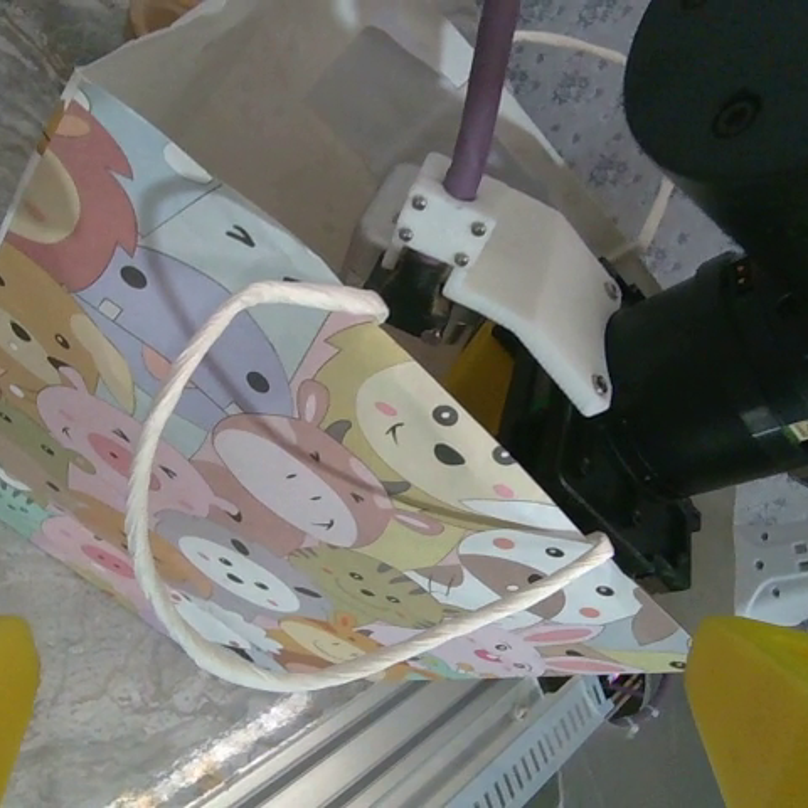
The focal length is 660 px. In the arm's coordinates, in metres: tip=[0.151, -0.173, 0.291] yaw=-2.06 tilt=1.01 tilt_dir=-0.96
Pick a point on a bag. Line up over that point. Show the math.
Bag: at (226, 421)
Spot straight below the gripper: (2, 677)
Gap right in the image: about 0.008 m
Gap up in the image: about 0.060 m
Image right, in the arm's axes = (cos(yaw), sin(yaw)) = (cos(-2.06), sin(-2.06)) = (-0.470, -0.883)
Image up, in the arm's axes = (-sin(yaw), cos(yaw)) = (0.883, -0.470)
Move = gap right * image right + gap up * image up = 0.008 * (-0.470, -0.883) + 0.060 * (0.883, -0.470) = (0.049, -0.035) m
New position = tip + move = (0.151, -0.173) + (0.049, -0.035) = (0.200, -0.208) m
Distance to move = sqrt(0.049^2 + (-0.035)^2) = 0.060 m
Lined up already (within 0.02 m)? 0.060 >= 0.02, so no
